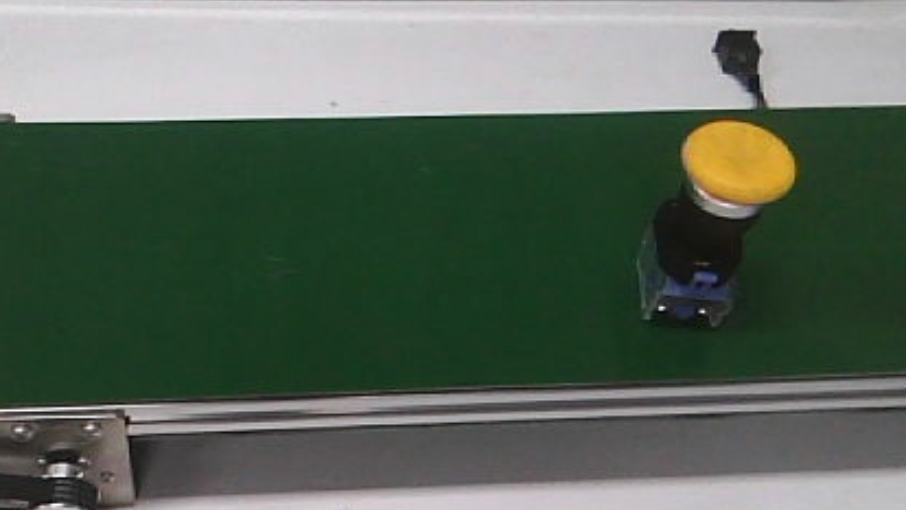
Can I get the width of the yellow button at 736,163 in cm? No need to be exact. Format: JSON Answer: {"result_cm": 4}
